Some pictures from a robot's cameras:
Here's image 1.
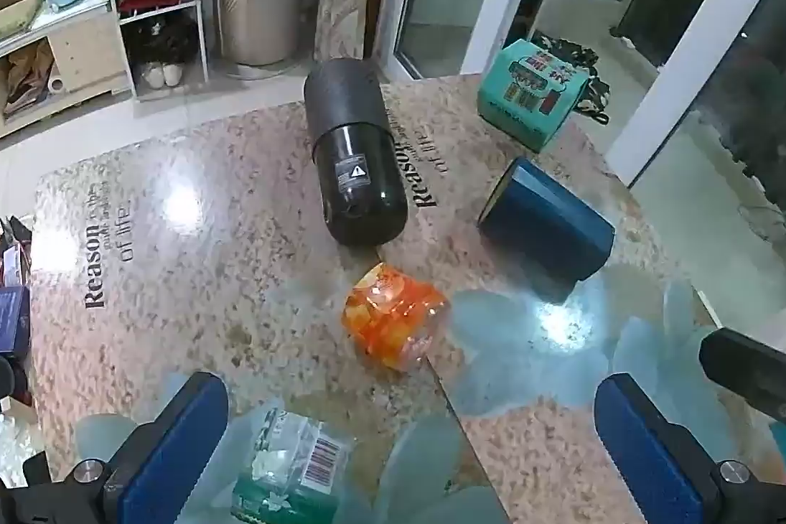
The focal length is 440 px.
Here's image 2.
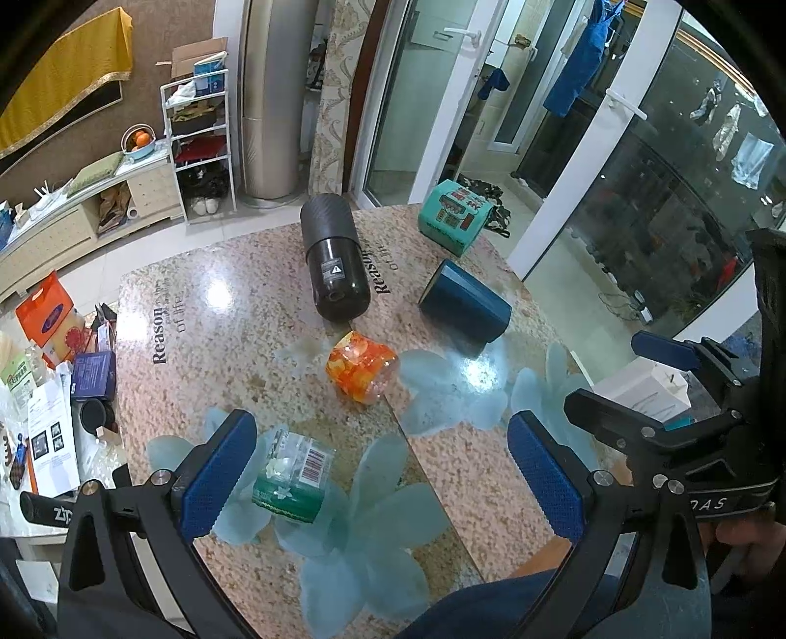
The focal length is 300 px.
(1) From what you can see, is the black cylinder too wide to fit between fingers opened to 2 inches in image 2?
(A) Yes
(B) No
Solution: A
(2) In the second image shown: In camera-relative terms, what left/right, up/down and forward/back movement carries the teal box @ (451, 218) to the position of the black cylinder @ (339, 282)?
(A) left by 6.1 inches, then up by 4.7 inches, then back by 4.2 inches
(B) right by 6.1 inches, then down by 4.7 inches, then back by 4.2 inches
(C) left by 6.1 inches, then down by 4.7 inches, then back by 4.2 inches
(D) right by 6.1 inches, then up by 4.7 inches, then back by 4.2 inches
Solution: C
